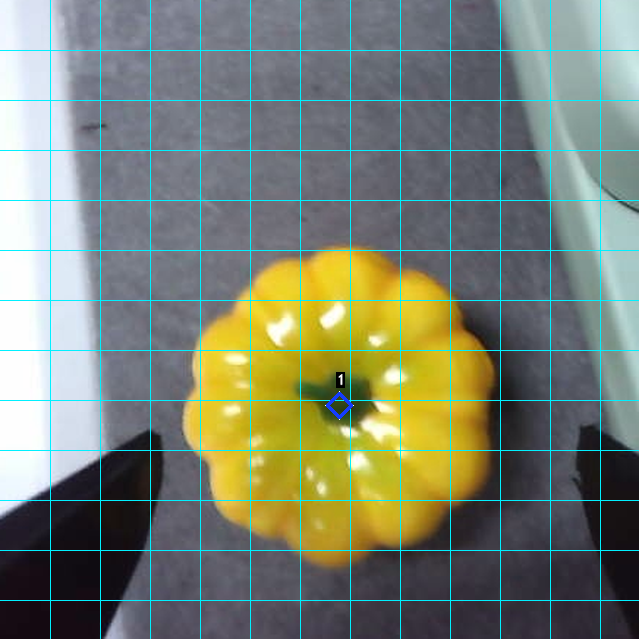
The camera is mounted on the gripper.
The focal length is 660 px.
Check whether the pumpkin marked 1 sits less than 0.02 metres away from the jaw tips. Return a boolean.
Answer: False
